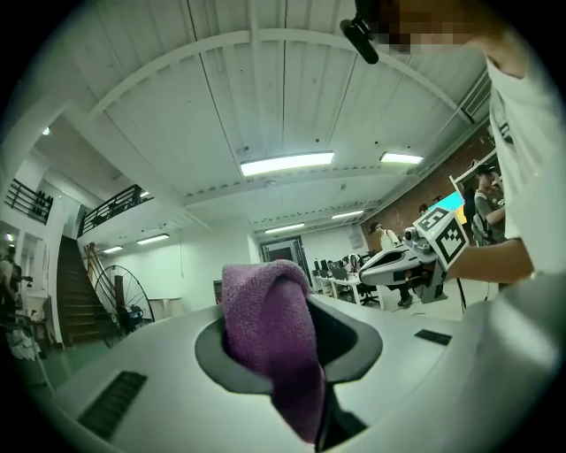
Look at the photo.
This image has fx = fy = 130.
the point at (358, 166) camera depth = 247 cm.
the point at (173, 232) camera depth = 324 cm.
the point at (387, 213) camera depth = 410 cm.
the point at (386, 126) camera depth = 151 cm.
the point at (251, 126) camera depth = 137 cm.
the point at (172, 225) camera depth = 301 cm.
